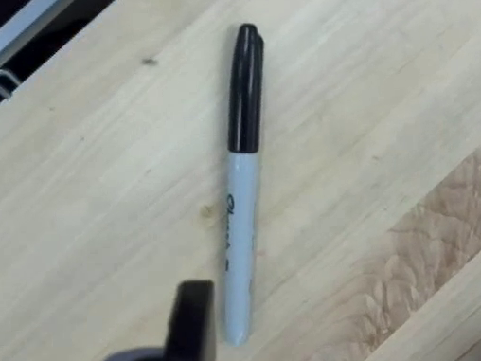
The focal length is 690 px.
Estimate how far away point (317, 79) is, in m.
0.295
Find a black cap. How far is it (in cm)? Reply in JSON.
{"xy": [250, 45], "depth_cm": 27.4}
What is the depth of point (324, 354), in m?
0.329
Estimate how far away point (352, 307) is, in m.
0.326
